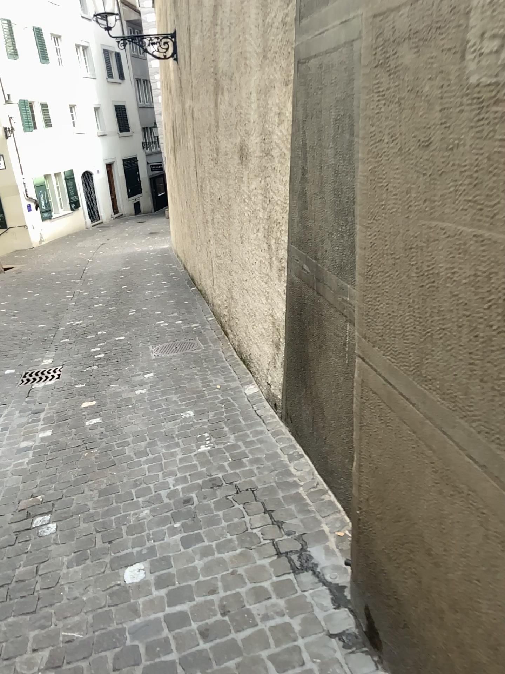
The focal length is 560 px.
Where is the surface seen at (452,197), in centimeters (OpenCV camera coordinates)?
(37, -24, 102)

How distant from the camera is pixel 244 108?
3676 millimetres

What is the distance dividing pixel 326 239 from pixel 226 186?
2.68 meters

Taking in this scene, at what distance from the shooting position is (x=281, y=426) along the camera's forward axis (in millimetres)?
3434

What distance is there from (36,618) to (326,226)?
1.84m

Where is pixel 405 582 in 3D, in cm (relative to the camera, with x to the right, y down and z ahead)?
(41, 67, 148)

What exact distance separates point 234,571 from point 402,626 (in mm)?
836

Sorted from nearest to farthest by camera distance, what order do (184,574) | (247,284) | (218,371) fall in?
(184,574) < (247,284) < (218,371)

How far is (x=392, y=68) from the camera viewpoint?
1.20m

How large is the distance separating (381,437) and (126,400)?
121 inches

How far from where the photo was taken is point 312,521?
2.45 meters

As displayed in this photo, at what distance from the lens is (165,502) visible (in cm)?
276

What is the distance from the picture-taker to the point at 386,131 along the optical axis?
1.25m

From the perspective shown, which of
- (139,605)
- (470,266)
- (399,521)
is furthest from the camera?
(139,605)

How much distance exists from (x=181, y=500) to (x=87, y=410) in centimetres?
168

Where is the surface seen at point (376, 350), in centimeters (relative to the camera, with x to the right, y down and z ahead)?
(33, 5, 148)

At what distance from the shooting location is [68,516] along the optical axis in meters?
2.76

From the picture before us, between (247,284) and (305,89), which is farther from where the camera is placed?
(247,284)

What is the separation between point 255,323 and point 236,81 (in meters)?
1.68

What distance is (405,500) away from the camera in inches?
55.5

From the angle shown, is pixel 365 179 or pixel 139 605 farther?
pixel 139 605

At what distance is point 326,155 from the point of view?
6.64 ft

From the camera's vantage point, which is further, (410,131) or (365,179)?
(365,179)
